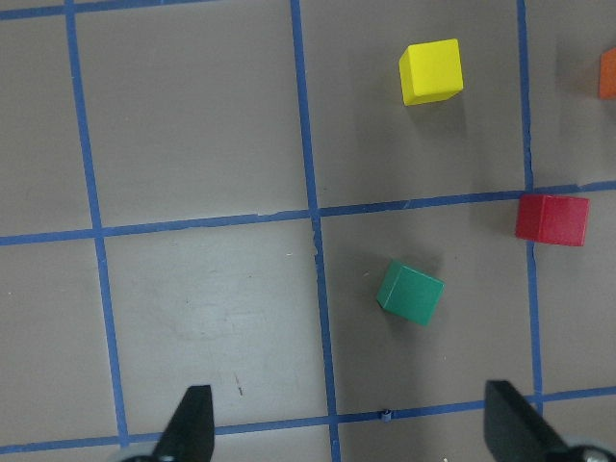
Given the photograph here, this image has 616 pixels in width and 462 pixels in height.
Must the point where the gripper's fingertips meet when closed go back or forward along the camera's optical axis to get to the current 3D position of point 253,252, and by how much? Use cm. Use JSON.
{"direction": "forward", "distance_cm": 33.6}

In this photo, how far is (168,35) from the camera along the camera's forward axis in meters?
0.475

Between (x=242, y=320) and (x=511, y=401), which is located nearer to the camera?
(x=511, y=401)

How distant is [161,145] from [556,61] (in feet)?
1.450

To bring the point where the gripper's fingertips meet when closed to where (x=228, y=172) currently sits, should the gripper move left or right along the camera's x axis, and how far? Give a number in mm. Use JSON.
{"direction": "left", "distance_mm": 102}

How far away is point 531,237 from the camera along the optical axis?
1.525 ft

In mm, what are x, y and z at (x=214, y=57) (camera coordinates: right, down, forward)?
(-103, -188, 478)

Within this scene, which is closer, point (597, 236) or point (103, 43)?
point (103, 43)

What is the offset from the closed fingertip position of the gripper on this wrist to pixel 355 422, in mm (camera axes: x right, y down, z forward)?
(39, 161, 355)

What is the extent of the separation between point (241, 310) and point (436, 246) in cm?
23.1

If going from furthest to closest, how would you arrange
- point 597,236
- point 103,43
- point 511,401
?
point 597,236 → point 103,43 → point 511,401

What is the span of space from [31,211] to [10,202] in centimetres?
2.4

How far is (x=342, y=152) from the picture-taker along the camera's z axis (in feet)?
1.607

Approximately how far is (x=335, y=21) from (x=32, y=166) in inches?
14.27

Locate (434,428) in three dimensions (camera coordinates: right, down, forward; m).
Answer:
(0.144, 0.228, 0.518)

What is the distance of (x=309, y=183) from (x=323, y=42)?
15.1 cm

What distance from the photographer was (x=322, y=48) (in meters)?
0.480

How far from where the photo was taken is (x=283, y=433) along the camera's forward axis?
0.514 m

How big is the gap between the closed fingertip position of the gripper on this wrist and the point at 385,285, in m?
0.329

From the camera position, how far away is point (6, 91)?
475 mm

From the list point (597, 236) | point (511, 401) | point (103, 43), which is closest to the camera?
point (511, 401)

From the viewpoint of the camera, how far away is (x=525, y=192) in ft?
1.638

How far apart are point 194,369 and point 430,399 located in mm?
272

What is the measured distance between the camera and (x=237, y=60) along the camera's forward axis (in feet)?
1.571

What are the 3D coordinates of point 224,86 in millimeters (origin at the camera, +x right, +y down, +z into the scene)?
(-92, -158, 481)

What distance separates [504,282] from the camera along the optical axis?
0.507m

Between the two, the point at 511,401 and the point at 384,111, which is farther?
the point at 384,111
